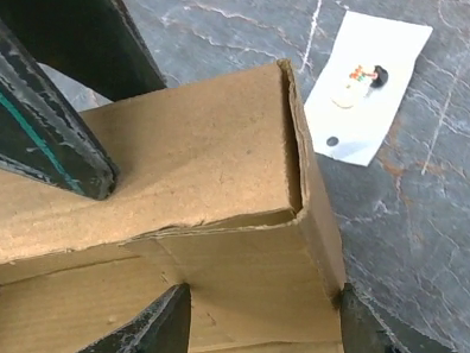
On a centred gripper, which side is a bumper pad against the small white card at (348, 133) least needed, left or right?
Left.
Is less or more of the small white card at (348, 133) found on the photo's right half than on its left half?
More.
